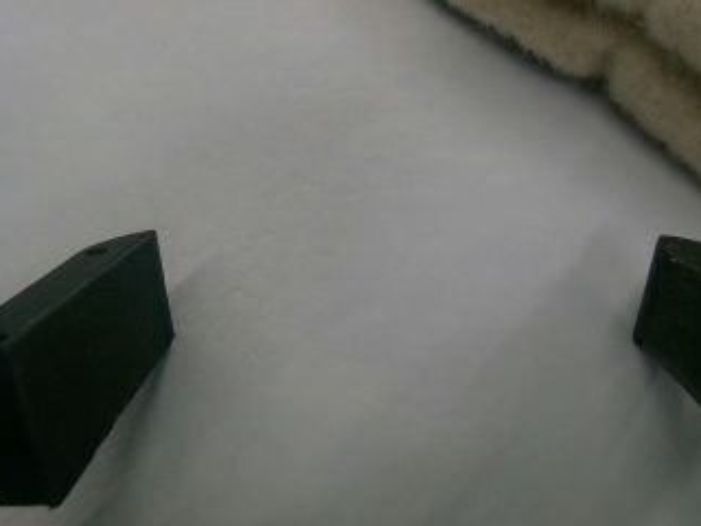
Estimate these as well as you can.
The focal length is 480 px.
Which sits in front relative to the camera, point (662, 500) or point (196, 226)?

point (662, 500)

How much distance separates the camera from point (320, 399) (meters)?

around 0.093 meters

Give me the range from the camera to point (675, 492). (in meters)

around 0.085 meters

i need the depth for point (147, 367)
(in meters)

around 0.082 meters

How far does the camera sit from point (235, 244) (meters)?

around 0.106 meters

